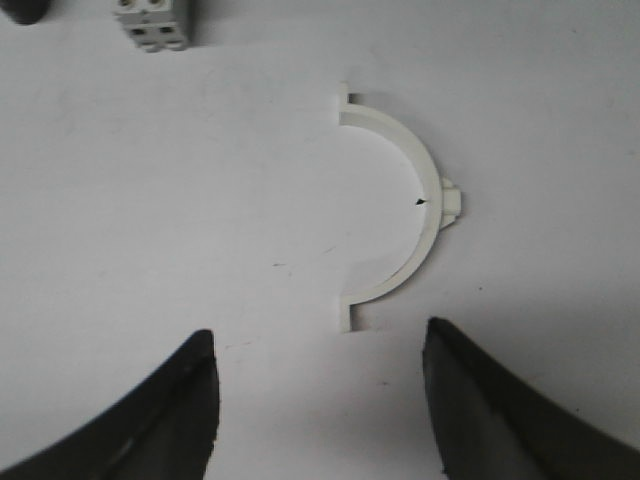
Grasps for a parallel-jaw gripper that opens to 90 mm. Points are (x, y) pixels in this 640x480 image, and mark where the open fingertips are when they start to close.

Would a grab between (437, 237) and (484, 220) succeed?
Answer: No

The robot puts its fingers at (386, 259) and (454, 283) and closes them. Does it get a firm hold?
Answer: No

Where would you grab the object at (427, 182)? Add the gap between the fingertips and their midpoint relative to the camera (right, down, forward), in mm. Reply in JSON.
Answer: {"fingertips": [[394, 171], [440, 153]], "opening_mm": 31, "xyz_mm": [63, -42, 311]}

